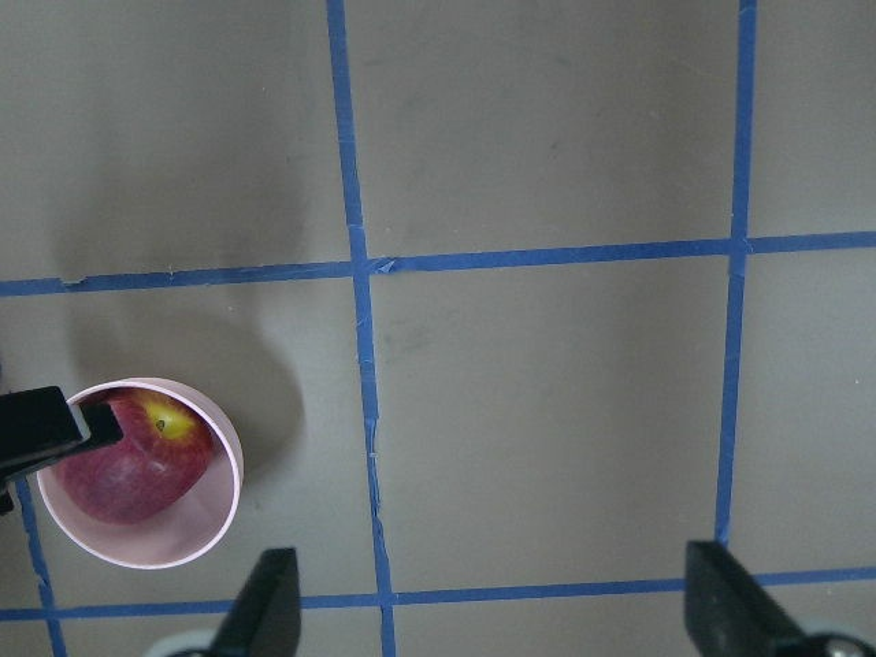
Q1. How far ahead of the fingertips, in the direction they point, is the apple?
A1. 20.3 cm

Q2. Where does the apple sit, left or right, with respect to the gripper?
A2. Left

